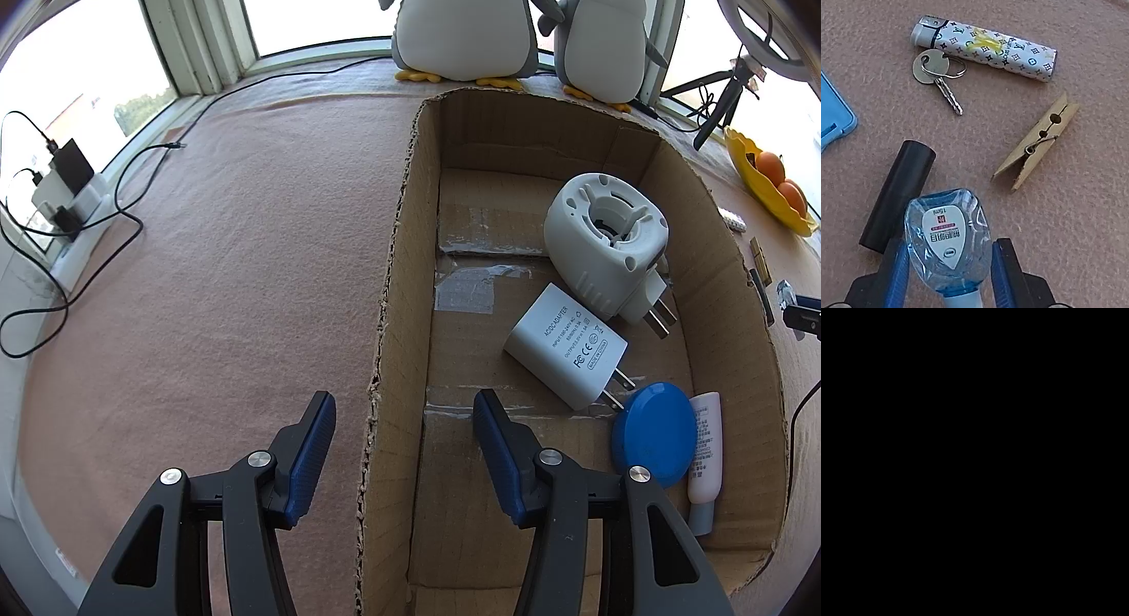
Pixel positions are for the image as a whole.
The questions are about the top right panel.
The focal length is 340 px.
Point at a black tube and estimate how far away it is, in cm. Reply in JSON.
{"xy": [901, 189], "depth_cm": 14.4}
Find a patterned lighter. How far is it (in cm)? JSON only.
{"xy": [985, 49], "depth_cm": 17.5}
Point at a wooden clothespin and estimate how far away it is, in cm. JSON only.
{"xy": [1037, 141], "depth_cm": 15.2}
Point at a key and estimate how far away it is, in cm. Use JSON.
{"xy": [939, 76], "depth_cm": 17.4}
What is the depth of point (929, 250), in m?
0.11
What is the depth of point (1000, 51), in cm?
17.4
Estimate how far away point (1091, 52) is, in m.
0.19
